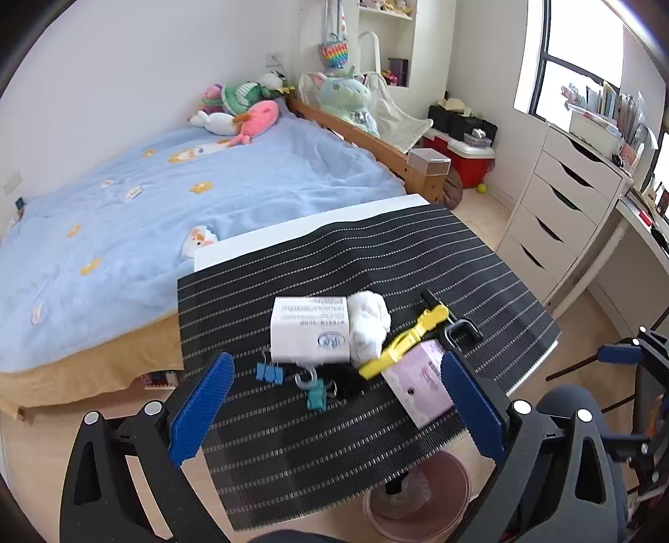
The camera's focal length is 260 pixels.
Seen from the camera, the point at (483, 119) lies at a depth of 122.7 cm.
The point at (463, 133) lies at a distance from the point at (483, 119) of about 28.9 cm.
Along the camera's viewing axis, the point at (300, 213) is 44.8 cm out.
